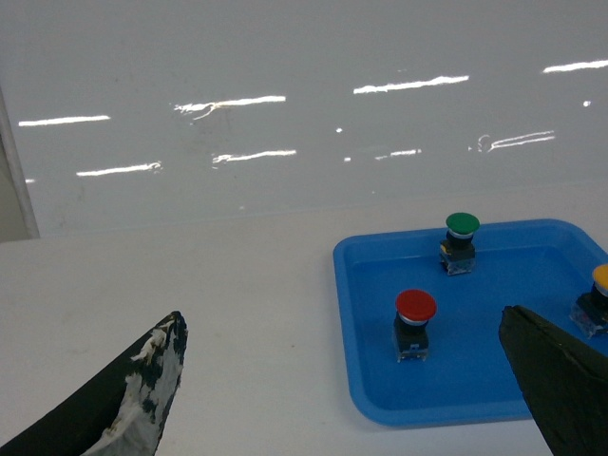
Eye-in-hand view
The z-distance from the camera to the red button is 362 mm.
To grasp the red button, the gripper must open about 36 mm.
